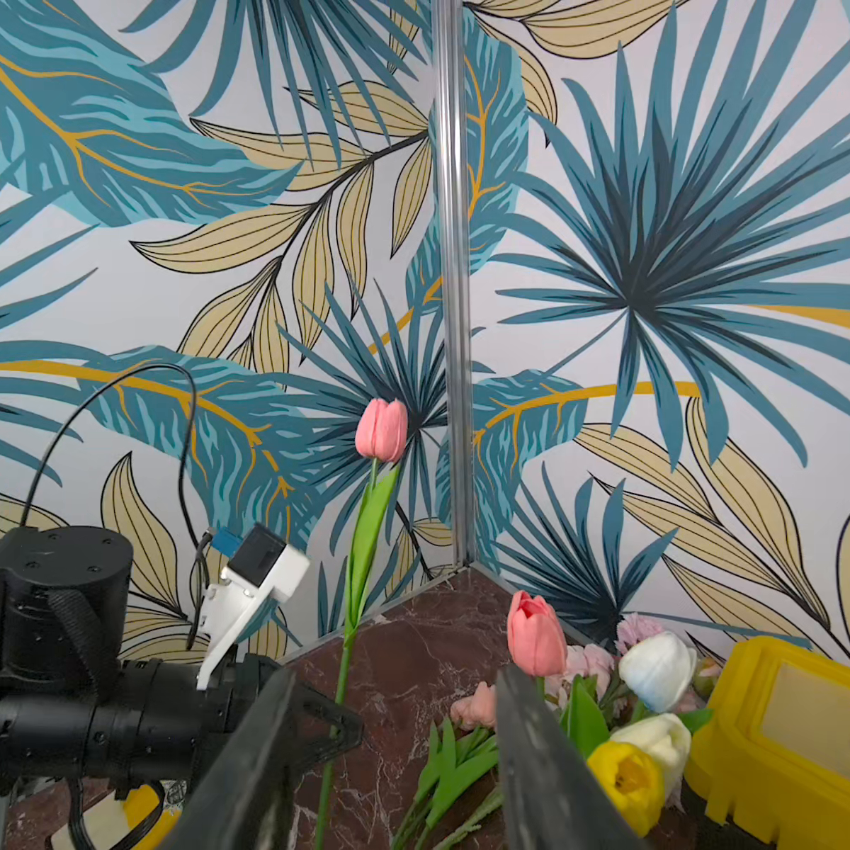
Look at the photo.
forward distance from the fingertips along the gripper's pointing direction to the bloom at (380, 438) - 227 mm
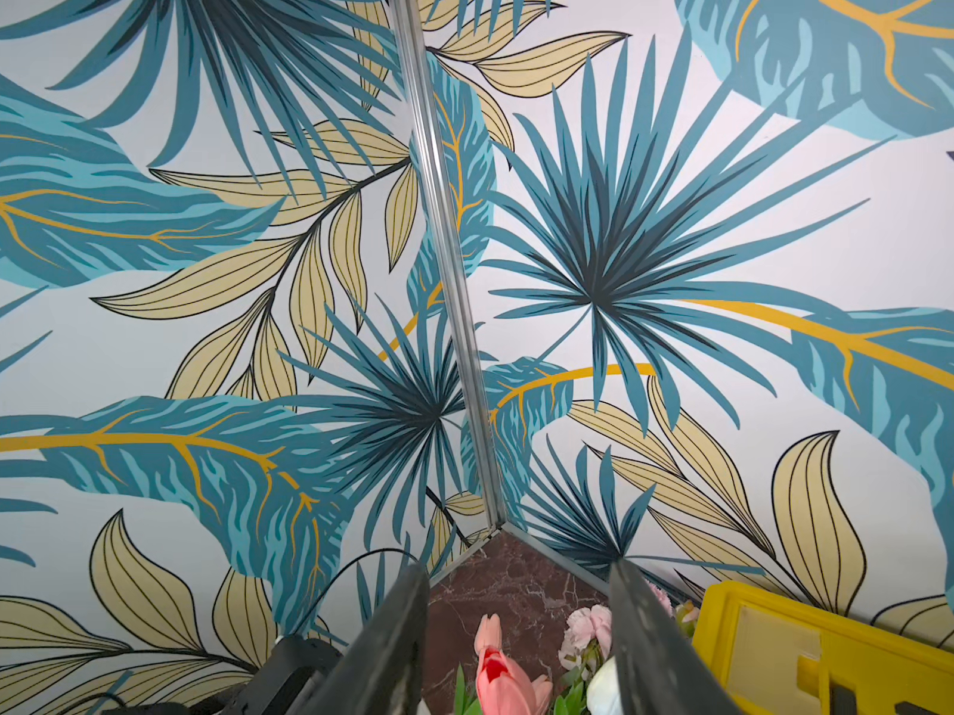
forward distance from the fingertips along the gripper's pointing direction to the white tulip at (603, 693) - 74 mm
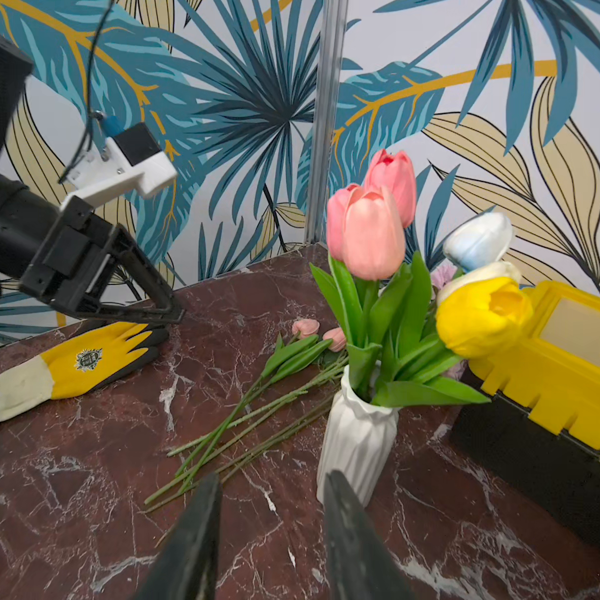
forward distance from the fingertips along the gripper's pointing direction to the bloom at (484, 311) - 69 mm
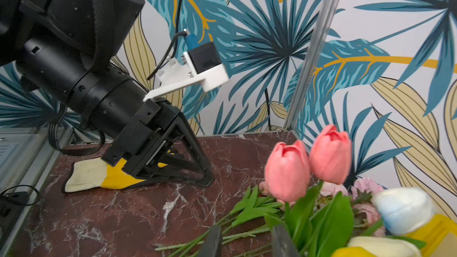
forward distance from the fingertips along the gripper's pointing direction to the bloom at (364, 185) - 268 mm
